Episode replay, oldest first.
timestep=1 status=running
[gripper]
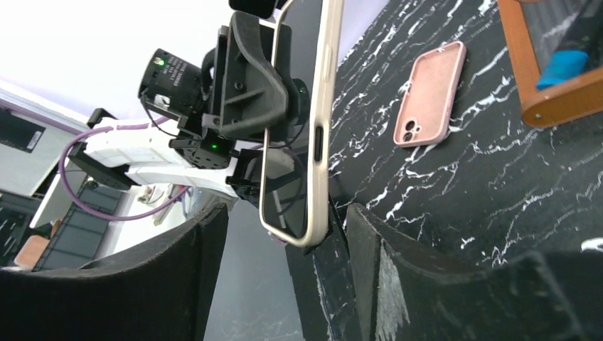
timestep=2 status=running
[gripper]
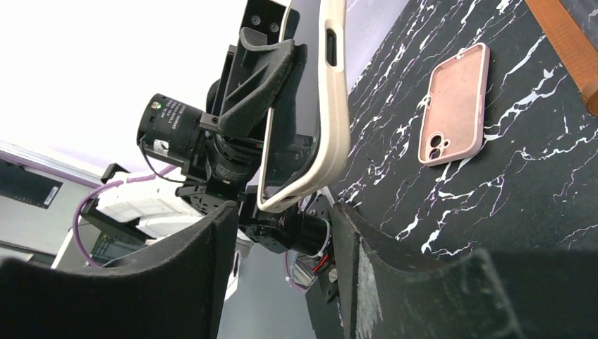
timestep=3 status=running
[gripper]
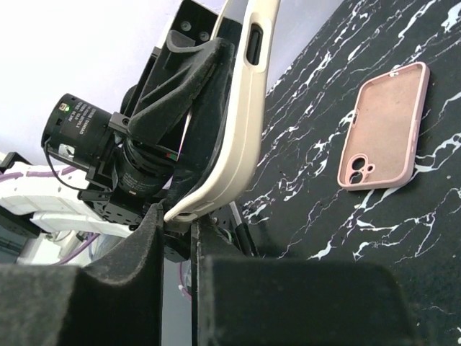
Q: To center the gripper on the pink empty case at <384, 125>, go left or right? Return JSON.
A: {"estimate": "right"}
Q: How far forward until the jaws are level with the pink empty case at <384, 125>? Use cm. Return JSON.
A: {"estimate_cm": 17.7}
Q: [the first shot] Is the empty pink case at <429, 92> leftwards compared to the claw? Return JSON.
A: {"estimate": false}
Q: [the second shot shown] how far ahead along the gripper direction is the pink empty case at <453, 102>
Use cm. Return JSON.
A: {"estimate_cm": 21.4}
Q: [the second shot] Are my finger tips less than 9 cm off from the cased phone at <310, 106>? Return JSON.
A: {"estimate": true}
